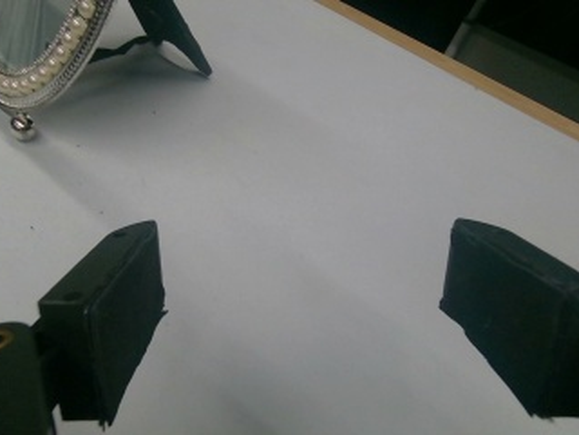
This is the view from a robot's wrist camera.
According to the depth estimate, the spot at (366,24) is 44 centimeters from the camera.
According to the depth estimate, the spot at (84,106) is 22 centimeters from the camera.
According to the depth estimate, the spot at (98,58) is 24 centimeters from the camera.
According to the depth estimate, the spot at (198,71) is 27 centimeters from the camera.
